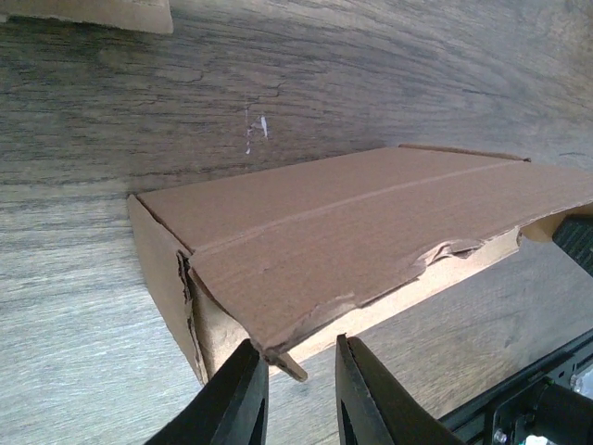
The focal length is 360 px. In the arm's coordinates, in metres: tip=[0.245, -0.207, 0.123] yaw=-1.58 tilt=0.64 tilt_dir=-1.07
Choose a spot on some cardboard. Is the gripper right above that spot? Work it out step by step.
Cardboard: at (293, 257)
Where the gripper would land: (182, 267)
Gap right in the picture ~ 0.002 m
Gap up in the picture ~ 0.026 m
Picture right, in the arm's axes = (cos(yaw), sin(yaw)) = (cos(-1.58), sin(-1.58)) = (-0.009, -1.000)
Picture up, in the arm's axes = (-sin(yaw), cos(yaw)) = (1.000, -0.009)
Move = gap right * picture right + gap up * picture up = 0.002 * (-0.009, -1.000) + 0.026 * (1.000, -0.009) = (0.026, -0.002) m
New position = tip + move = (0.245, -0.207) + (0.026, -0.002) = (0.271, -0.209) m
Distance to move = sqrt(0.026**2 + (-0.002)**2) = 0.026 m
Lined up (within 0.02 m)? 0.026 >= 0.02, so no
